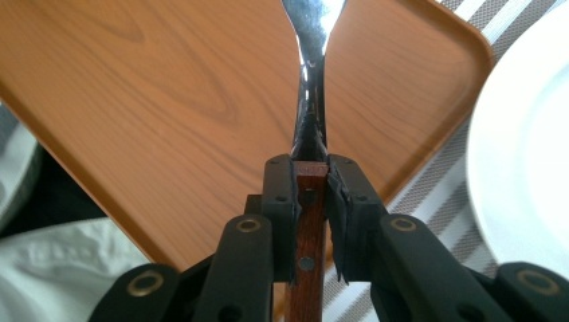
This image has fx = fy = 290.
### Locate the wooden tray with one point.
(168, 94)

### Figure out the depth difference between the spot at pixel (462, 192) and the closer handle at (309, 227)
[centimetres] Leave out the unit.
9.9

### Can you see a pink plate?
No

